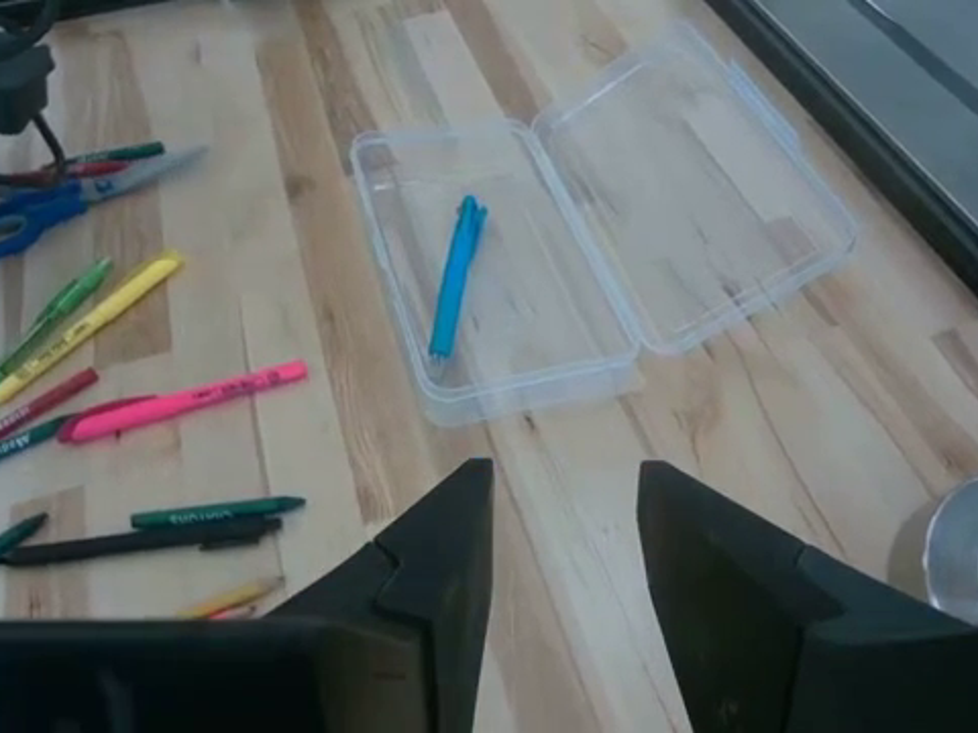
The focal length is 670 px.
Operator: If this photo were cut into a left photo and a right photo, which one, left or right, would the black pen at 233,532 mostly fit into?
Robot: Left
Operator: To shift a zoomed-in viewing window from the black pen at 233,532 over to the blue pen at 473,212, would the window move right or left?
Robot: Right
